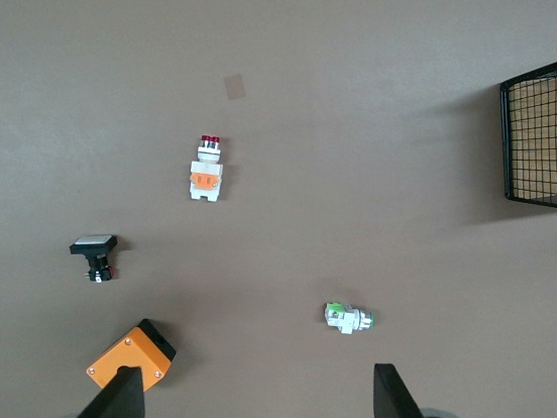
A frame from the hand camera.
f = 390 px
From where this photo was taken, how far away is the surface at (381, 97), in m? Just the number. 0.526
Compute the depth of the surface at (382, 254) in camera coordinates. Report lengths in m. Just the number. 0.554
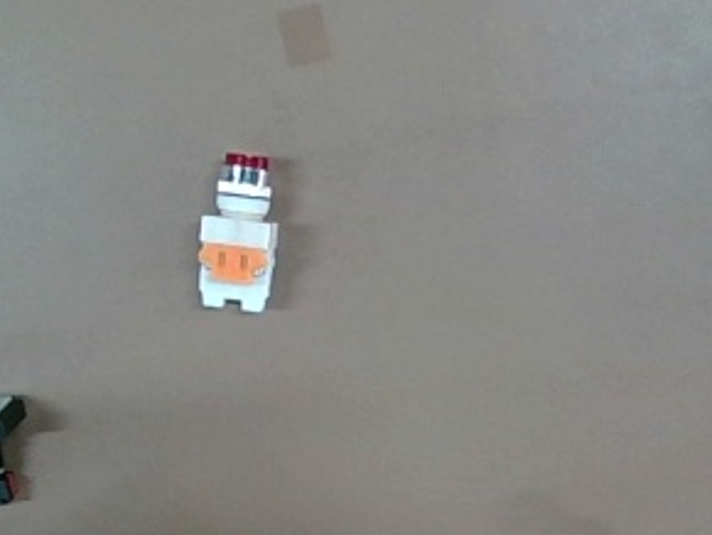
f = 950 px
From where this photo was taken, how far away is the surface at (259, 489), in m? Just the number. 0.562
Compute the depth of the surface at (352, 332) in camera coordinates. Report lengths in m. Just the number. 0.552
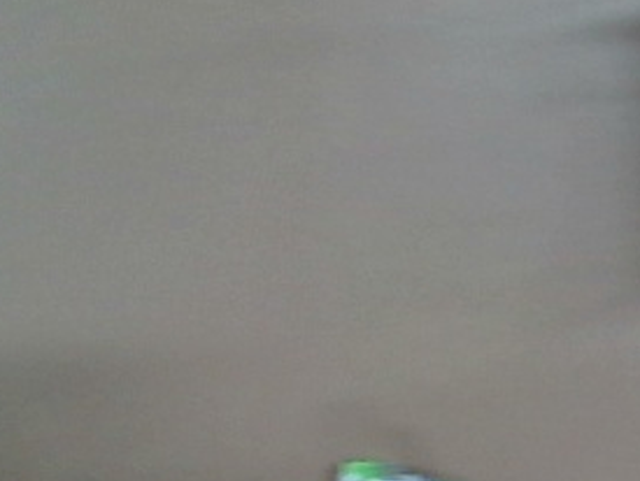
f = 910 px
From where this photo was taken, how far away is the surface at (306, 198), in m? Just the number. 0.550
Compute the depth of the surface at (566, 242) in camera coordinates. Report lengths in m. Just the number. 0.553
